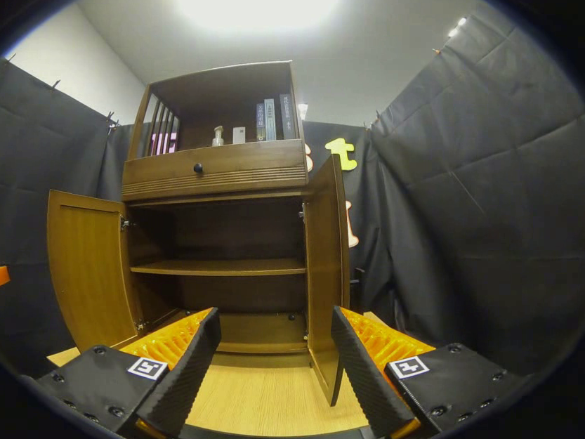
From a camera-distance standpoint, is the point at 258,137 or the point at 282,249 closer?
the point at 258,137

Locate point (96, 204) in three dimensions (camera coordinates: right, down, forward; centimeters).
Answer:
(-50.9, -4.1, 42.4)

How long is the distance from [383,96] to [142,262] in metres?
2.776

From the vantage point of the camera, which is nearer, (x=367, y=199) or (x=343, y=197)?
(x=343, y=197)

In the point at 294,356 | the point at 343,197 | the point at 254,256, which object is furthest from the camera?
the point at 254,256

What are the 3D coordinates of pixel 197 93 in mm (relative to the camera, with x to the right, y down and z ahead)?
(-387, -602, 746)

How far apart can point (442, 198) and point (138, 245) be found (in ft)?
3.838

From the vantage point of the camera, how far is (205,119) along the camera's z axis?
931mm

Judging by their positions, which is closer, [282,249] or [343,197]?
[343,197]

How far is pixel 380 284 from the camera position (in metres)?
1.225

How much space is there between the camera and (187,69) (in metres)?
1.572

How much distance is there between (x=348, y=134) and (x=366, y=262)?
0.997 m

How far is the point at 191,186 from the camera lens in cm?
55.5

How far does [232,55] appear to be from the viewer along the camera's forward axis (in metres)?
1.500

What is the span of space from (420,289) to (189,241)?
111.8 cm

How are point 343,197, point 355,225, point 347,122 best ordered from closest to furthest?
point 343,197 → point 355,225 → point 347,122

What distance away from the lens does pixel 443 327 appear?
75.5 centimetres

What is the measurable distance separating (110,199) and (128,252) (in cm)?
72.6

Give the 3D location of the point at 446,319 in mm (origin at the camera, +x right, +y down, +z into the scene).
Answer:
(709, 515, 754)

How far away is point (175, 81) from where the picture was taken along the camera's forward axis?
644 mm

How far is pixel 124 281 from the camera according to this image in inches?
19.91

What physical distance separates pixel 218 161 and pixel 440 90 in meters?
0.963

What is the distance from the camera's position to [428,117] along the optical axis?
799 millimetres
